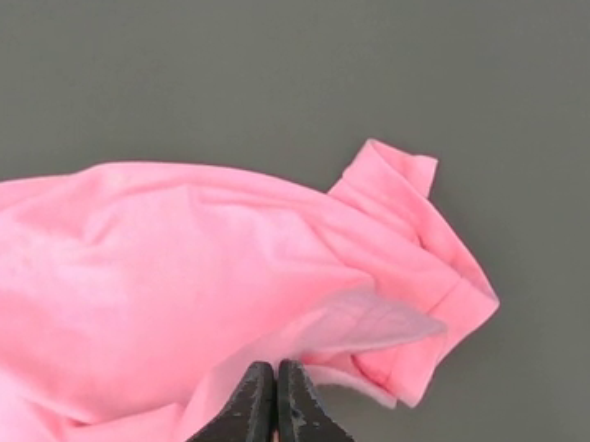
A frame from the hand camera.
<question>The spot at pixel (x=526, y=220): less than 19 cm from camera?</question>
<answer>Nope.</answer>
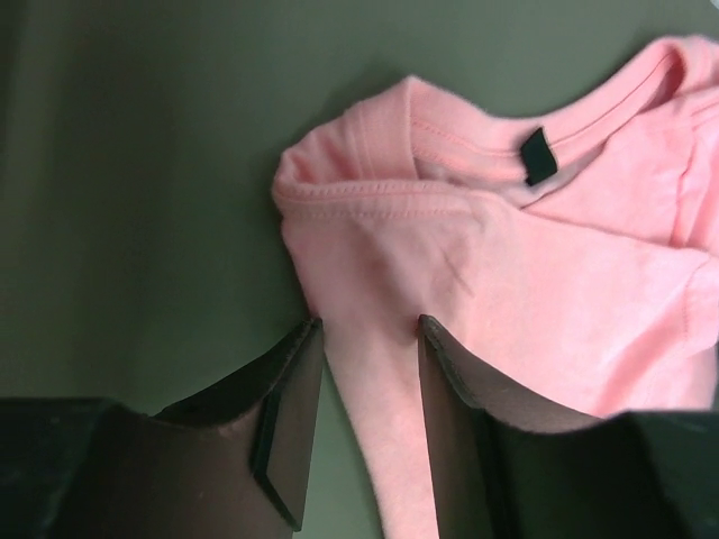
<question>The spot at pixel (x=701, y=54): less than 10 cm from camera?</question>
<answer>Nope.</answer>
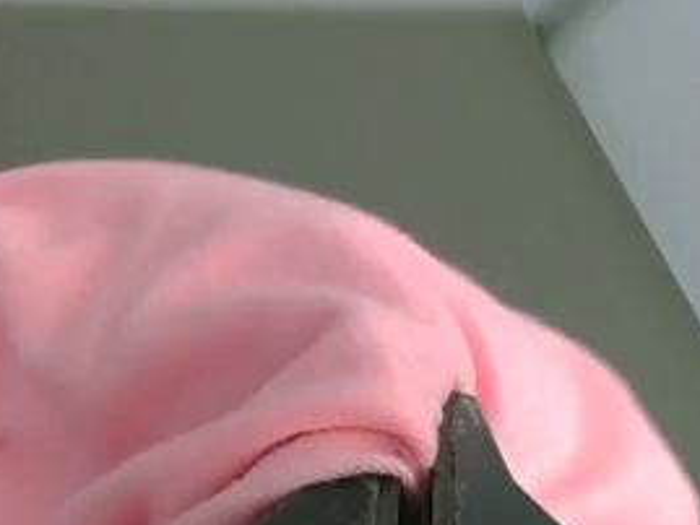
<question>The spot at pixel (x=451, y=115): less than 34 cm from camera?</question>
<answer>Nope.</answer>
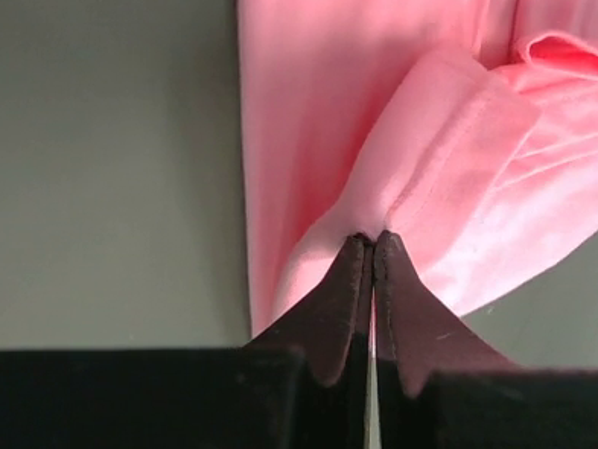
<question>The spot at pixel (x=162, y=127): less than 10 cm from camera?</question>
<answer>Nope.</answer>
